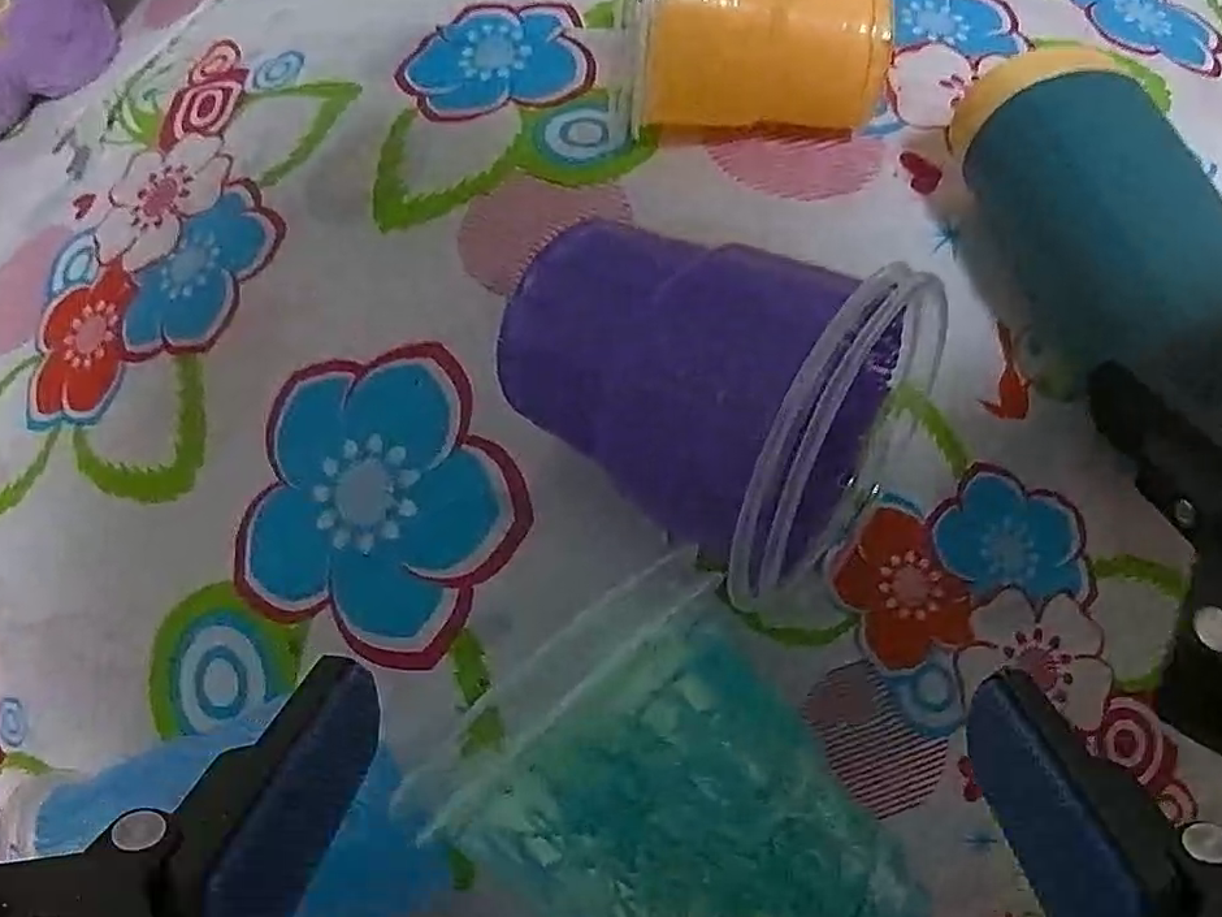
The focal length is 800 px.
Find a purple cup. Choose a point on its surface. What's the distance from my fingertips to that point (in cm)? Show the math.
Where the fingertips would meet: pixel (665, 652), depth ~ 13.1 cm
Purple cup: pixel (662, 357), depth ~ 14.7 cm
Ahead = object depth - fingertip depth = 14.7 - 13.1 = 1.6 cm
Right of the fingertips ~ -0.1 cm
Down from the fingertips ~ -5.1 cm
Distance = sqrt(ahead**2 + right**2 + down**2) = sqrt(1.6**2 + (-0.1)**2 + (-5.1)**2) = 5.3 cm
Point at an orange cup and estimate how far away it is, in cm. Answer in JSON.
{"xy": [741, 34], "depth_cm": 20.0}
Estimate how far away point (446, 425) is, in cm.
21.0
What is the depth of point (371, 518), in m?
0.20
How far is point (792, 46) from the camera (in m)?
0.20
